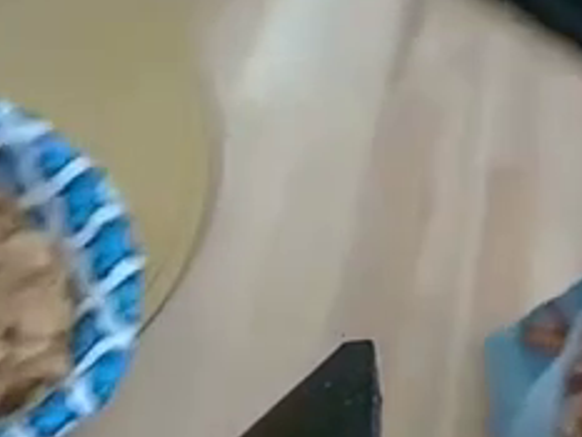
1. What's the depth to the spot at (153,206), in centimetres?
Somewhere near 47.1cm.
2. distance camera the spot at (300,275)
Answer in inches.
Looks like 19.3in.
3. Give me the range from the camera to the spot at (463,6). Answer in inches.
About 27.8in.
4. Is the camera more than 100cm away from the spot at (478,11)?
no
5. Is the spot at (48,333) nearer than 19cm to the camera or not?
no
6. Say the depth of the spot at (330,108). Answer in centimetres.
It's roughly 57.0cm from the lens.
